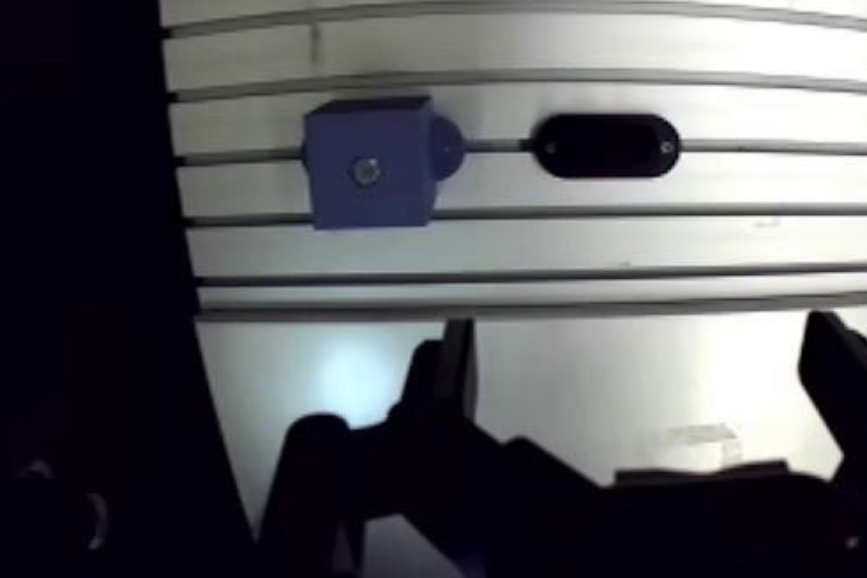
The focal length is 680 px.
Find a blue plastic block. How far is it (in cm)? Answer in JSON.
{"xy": [384, 147], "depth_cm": 40.7}
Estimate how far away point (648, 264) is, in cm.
51.5
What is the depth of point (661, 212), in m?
0.504
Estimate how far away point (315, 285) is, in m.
0.514
